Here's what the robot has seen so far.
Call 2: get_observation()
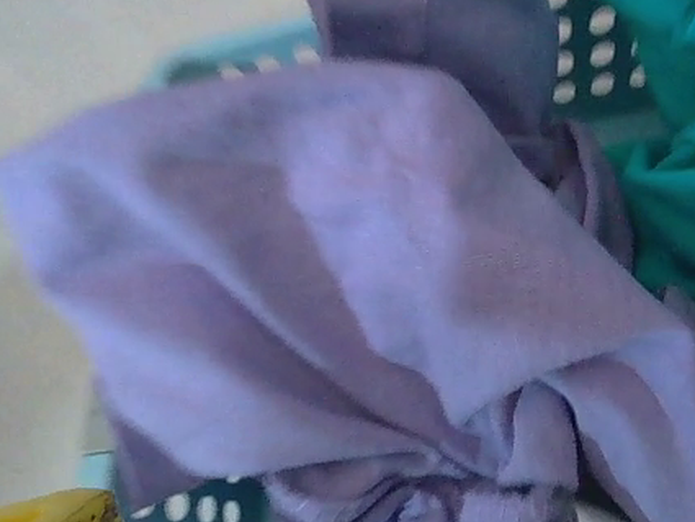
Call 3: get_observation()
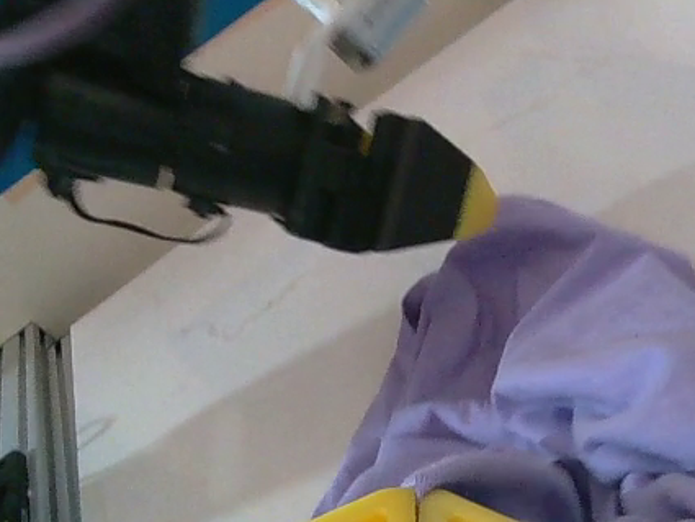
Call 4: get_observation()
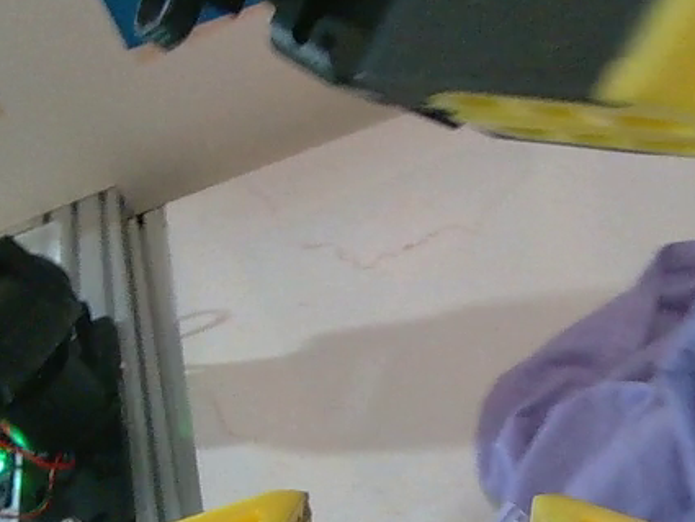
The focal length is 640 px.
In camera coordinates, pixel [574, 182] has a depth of 52 cm.
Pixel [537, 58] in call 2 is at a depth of 16 cm.
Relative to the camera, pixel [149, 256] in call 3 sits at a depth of 77 cm.
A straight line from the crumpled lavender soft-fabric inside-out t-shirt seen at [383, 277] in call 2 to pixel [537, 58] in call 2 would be 8 cm long.
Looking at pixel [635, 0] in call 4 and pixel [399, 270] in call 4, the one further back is pixel [399, 270] in call 4.
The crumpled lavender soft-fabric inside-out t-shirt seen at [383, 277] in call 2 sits 13 cm from the camera.
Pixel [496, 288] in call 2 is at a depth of 11 cm.
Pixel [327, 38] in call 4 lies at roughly 10 cm from the camera.
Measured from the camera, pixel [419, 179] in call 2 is 12 cm away.
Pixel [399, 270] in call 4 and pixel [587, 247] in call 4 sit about 14 cm from each other.
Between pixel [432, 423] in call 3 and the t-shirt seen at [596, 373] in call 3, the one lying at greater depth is pixel [432, 423] in call 3.
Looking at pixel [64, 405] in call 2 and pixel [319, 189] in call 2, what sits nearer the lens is pixel [319, 189] in call 2.
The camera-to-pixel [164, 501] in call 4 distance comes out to 40 cm.
